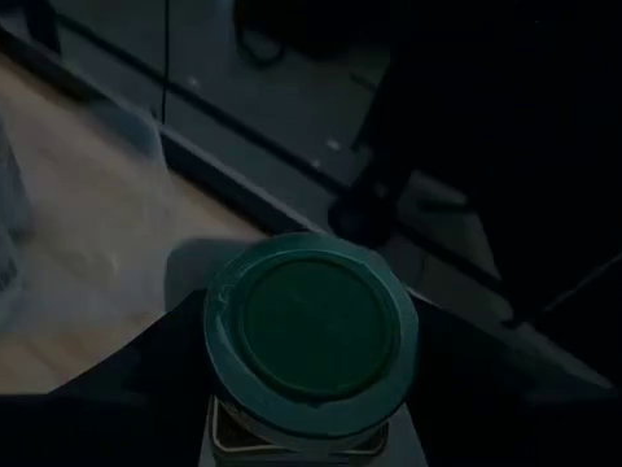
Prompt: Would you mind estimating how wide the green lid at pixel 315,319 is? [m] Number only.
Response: 0.034

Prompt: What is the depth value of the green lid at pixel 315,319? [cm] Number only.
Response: 8.9

